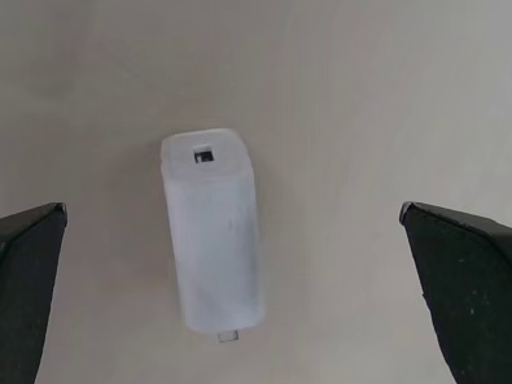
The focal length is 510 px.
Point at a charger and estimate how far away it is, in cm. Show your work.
Position in the image: (214, 235)
Endpoints: (171, 241), (257, 229)
Span in the image = √((257 - 171)² + (241 - 229)²) = 87 px
Real span ≈ 2.2 cm
Depth = focal length · real span / span in the image = 510 · 2.2 / 87 = 12.9 cm
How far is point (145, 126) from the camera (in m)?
0.154
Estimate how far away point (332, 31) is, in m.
0.146
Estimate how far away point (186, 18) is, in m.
0.142
